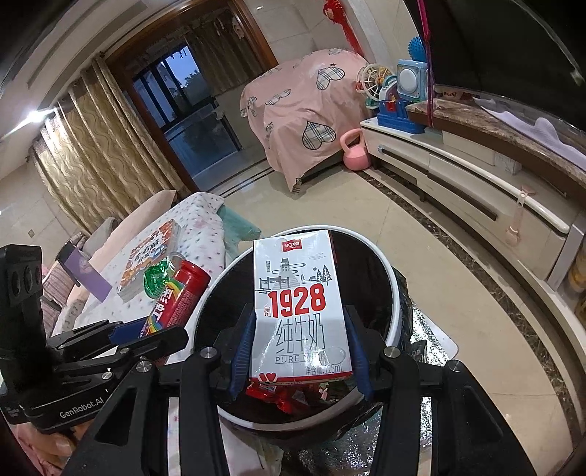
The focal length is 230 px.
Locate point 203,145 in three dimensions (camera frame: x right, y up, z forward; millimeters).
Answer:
(-1545, 1735, 3173)

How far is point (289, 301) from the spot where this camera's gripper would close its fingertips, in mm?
20

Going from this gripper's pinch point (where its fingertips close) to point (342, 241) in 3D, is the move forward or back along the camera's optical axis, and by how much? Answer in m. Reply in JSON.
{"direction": "forward", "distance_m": 0.090}

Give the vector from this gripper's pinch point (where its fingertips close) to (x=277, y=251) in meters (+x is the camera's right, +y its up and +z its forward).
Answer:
(-0.013, 0.037, 0.002)

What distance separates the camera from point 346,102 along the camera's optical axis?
110.0 centimetres

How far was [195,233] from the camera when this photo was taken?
0.441 metres

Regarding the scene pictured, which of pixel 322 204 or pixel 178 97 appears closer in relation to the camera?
pixel 322 204

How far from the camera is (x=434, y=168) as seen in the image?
701 mm

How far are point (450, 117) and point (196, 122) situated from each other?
3613 mm

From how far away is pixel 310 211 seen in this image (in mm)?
1250

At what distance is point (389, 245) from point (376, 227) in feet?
0.416

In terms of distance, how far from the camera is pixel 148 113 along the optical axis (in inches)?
64.26

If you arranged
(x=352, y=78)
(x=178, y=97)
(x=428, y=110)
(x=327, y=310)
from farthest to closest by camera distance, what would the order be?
(x=178, y=97), (x=352, y=78), (x=428, y=110), (x=327, y=310)

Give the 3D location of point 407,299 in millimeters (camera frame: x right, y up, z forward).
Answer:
(86, -38, 161)

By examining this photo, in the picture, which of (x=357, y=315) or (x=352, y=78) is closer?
(x=357, y=315)

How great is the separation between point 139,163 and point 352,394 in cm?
252.9

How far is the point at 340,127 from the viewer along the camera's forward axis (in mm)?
1208

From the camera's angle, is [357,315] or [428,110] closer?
[357,315]

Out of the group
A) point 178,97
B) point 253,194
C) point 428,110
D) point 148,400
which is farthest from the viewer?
point 178,97

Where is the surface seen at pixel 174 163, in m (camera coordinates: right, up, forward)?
(-1.341, 0.954, 2.049)

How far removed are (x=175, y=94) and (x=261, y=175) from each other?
2.482 m

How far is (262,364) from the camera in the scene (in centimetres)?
9.8

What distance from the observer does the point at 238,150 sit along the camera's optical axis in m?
3.368

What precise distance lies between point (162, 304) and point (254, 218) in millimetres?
1356

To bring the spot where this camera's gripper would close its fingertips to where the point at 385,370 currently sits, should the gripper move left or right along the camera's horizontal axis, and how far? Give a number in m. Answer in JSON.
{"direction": "right", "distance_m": 0.032}

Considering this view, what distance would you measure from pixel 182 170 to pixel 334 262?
2.598 meters

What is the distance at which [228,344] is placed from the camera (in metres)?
0.083
